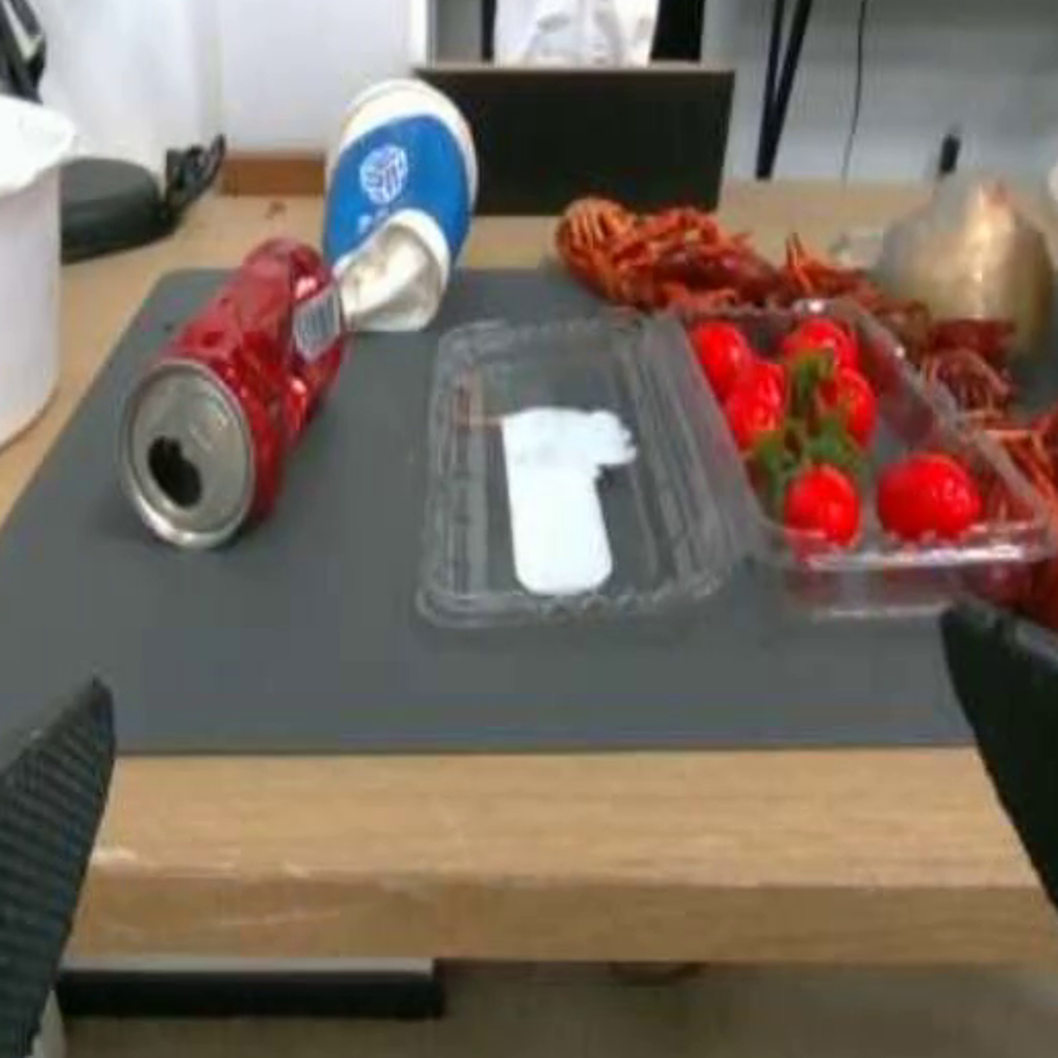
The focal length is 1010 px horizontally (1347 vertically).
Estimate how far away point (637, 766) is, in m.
0.283
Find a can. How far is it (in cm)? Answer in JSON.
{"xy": [215, 416], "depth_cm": 35.7}
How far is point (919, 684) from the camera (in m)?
0.310
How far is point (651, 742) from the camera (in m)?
0.290
